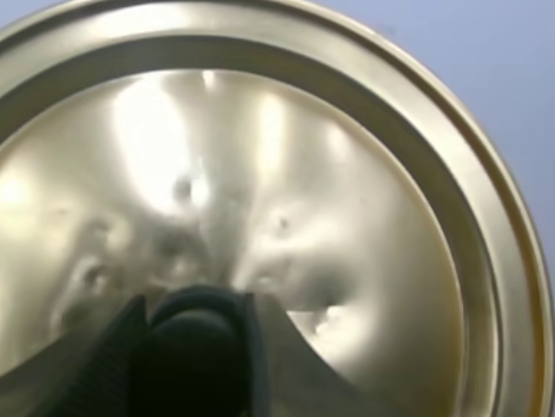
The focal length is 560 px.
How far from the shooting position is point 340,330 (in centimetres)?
15.1

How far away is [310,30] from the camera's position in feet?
0.49

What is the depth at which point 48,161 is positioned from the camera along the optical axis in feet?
0.49

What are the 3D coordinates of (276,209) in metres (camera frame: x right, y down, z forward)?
(-0.001, 0.000, 0.153)

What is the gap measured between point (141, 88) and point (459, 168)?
0.09 m

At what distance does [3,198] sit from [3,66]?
36mm

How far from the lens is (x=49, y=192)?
15.0 centimetres

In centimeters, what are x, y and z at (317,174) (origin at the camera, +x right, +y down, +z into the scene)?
(1.1, -1.0, 15.4)

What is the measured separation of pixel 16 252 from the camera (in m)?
0.15

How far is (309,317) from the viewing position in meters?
0.15

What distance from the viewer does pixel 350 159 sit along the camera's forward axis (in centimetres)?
15.5

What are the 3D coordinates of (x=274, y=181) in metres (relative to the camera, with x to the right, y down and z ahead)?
(-0.001, -0.008, 0.153)

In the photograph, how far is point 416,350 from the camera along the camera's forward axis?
0.15m

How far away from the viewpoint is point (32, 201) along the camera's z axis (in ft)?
0.49
